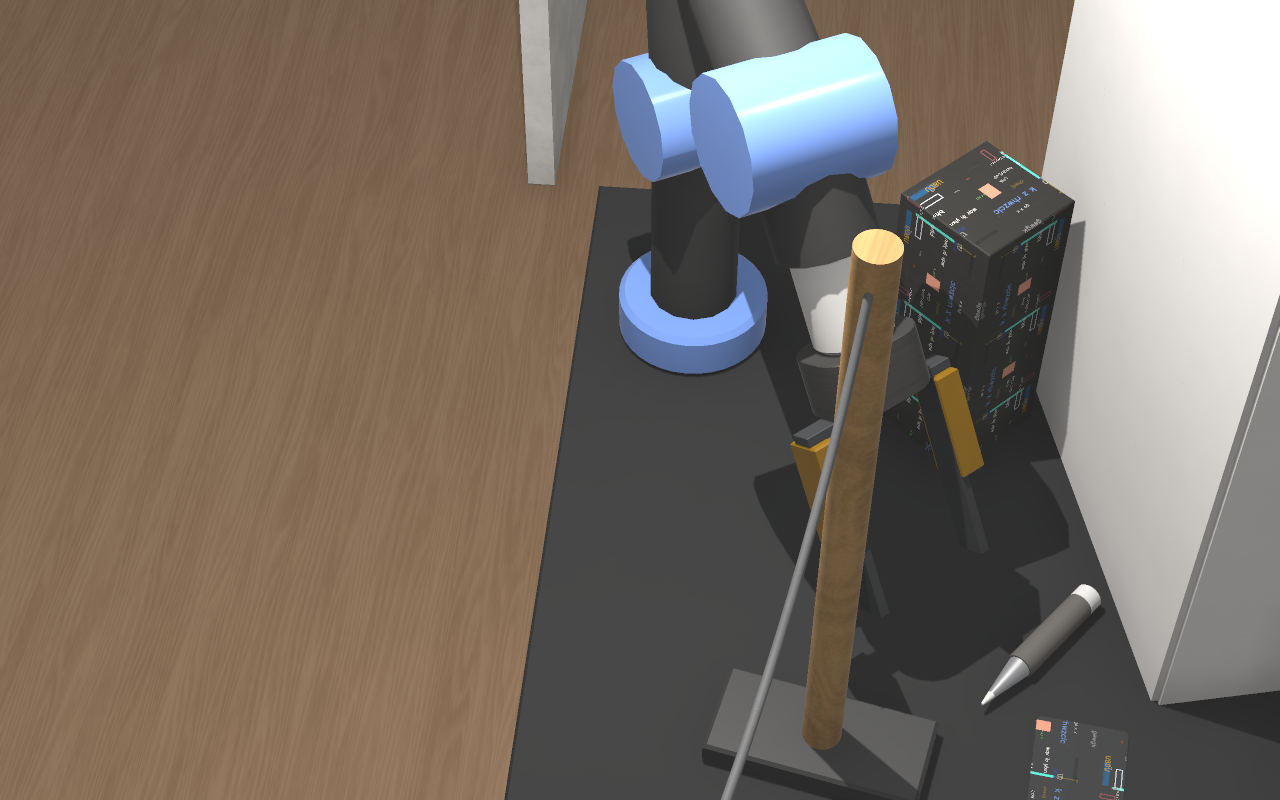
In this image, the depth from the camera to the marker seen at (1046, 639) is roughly 127 centimetres.
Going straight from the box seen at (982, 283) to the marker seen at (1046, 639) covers 22 centimetres.
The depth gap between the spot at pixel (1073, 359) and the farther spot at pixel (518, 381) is 96 centimetres.
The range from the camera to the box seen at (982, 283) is 125 centimetres.
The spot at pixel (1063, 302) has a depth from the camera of 135 centimetres.
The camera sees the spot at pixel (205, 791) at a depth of 195 centimetres.
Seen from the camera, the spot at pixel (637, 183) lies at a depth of 252 centimetres.
